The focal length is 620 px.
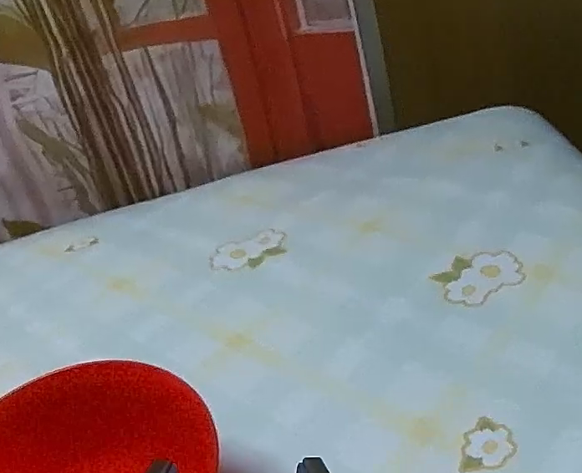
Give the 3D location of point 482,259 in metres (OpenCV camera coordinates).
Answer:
(0.099, 0.010, 0.312)

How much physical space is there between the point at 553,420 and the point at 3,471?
0.208 metres

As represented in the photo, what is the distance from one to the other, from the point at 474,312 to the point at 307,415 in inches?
3.64

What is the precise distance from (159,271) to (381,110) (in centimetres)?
23.5

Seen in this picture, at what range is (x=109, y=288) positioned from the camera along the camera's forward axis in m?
0.371

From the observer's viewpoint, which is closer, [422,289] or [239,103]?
[422,289]

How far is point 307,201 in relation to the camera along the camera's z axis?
40.7cm

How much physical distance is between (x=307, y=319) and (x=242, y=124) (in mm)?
243

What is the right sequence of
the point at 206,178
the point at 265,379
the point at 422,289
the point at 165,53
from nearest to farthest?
the point at 265,379 → the point at 422,289 → the point at 165,53 → the point at 206,178

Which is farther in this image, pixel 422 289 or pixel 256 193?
pixel 256 193

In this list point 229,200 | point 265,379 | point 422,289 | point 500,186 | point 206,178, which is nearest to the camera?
point 265,379

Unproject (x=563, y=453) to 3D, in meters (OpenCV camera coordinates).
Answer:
(0.102, 0.076, 0.205)

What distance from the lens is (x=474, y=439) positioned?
8.70 inches

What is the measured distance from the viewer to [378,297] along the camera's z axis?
1.005 ft

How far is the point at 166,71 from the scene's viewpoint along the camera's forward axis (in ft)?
1.573

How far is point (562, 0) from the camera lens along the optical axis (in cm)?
50.1

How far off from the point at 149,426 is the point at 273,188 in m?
0.254

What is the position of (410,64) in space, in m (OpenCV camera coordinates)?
(0.097, -0.141, 0.491)

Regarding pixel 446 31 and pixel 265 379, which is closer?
pixel 265 379

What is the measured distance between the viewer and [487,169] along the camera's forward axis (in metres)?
0.393

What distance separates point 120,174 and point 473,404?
1.288ft

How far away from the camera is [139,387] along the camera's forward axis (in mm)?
203

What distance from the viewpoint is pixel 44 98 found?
0.493 meters
